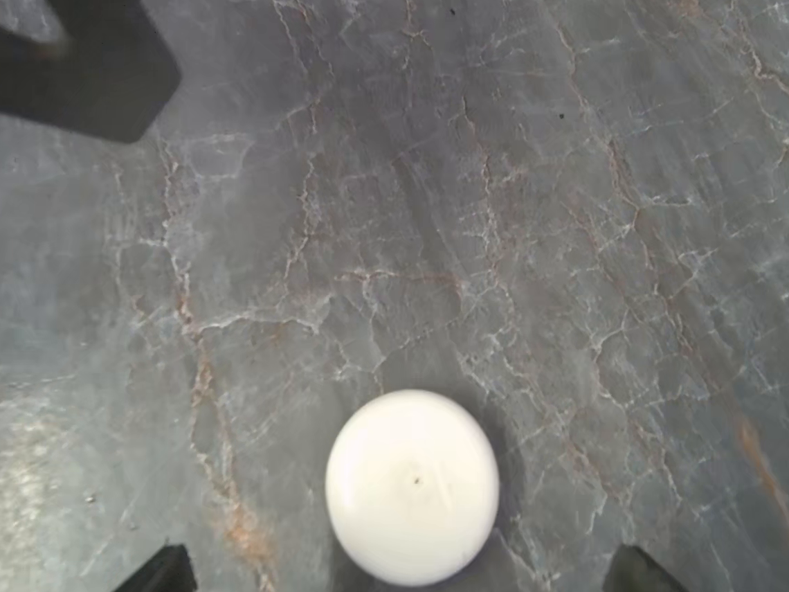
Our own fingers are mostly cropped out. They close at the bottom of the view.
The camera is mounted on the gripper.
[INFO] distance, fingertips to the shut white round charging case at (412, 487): 1.4 inches
